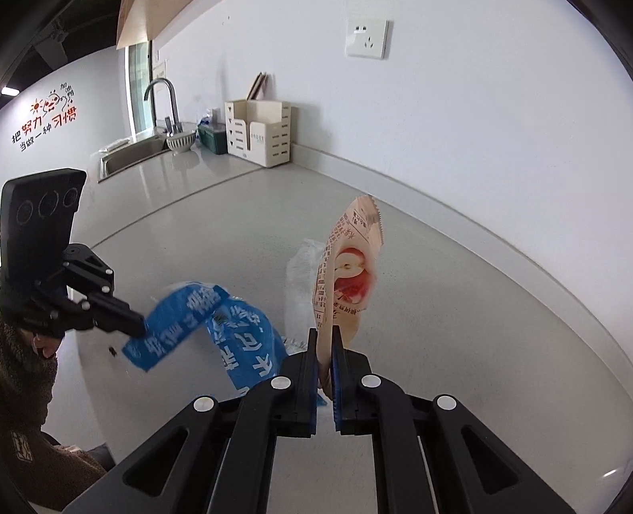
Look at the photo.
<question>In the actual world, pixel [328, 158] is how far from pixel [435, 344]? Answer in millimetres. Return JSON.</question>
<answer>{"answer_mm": 453}</answer>
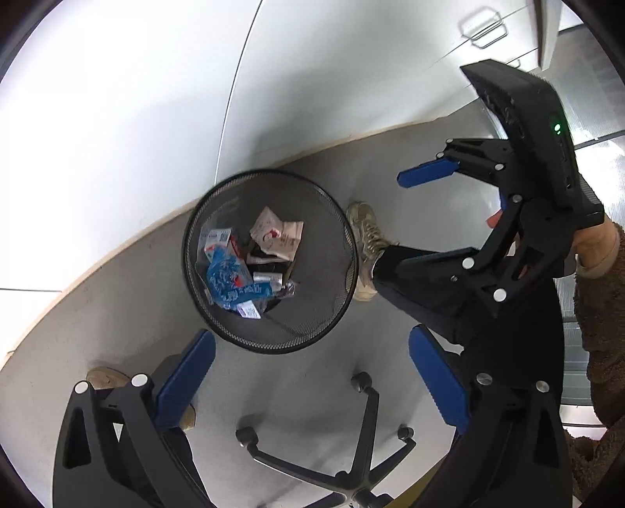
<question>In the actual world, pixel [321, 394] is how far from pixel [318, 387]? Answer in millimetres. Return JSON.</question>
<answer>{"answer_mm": 28}</answer>
